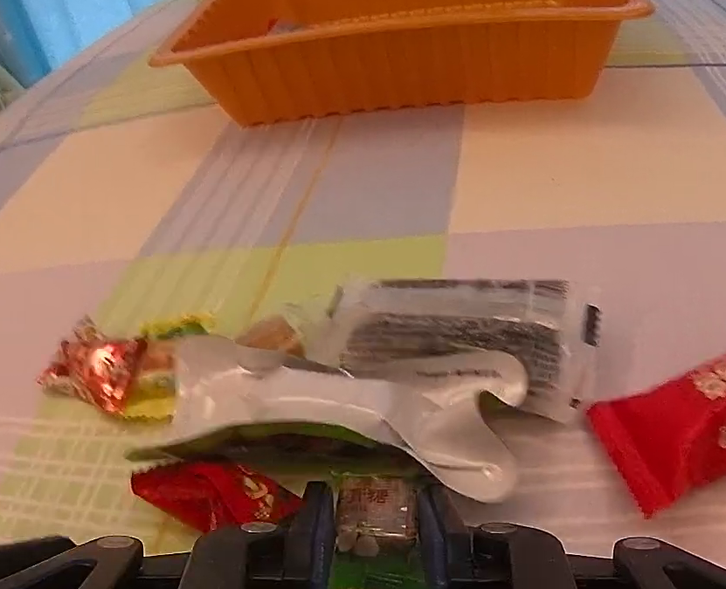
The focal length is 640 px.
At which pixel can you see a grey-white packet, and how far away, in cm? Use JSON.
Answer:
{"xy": [463, 332], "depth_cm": 19.0}

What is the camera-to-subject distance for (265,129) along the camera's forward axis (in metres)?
0.38

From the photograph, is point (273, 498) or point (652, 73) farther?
point (652, 73)

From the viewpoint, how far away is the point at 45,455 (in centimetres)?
21.3

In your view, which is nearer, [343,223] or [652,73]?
[343,223]

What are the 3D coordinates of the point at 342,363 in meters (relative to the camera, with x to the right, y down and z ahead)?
(-0.006, 0.021, 0.197)

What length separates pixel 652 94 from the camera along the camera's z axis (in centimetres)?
33.5

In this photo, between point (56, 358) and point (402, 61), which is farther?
point (402, 61)

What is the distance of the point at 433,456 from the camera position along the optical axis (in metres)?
0.16

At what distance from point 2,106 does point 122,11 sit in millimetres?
299

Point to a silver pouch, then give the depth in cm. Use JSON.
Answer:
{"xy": [341, 410], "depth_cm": 16.7}

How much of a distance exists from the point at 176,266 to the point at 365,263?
0.09 m

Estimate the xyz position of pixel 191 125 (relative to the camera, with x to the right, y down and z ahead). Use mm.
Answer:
(-111, -111, 407)

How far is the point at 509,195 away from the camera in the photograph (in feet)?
0.92

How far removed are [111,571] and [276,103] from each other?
1.070ft

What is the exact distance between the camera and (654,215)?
0.25 m

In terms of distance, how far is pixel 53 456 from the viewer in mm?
211

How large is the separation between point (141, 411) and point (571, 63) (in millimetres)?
267

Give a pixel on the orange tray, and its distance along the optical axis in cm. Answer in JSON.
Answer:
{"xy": [418, 63], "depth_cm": 33.0}

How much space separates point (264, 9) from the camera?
0.47 meters

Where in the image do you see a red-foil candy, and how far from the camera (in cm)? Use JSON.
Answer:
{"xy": [93, 369], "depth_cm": 22.2}

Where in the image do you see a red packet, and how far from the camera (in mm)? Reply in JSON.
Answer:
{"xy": [718, 410], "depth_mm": 144}

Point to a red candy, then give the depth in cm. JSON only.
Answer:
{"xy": [219, 495], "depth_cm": 16.5}
